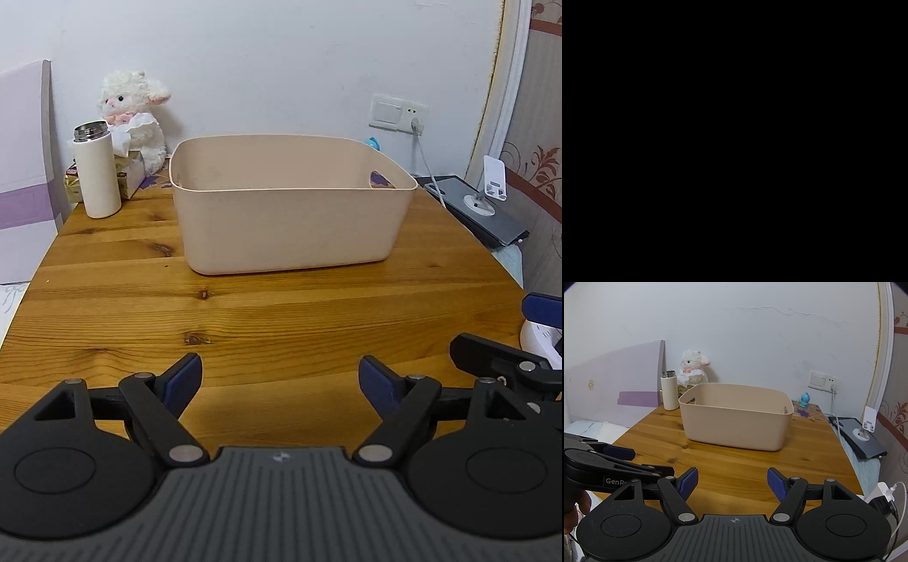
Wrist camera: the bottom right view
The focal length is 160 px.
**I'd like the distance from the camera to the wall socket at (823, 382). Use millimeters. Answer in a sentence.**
The wall socket at (823, 382) has a depth from the camera of 701 mm.

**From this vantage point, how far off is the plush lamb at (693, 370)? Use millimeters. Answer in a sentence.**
From the viewpoint of this photo, the plush lamb at (693, 370) is 683 mm away.

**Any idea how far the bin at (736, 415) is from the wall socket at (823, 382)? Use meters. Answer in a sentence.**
The bin at (736, 415) and the wall socket at (823, 382) are 0.603 m apart.

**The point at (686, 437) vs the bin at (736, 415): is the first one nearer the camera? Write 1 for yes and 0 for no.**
0

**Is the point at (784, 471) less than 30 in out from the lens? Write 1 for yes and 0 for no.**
1

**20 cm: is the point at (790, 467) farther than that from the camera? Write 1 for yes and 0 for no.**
1

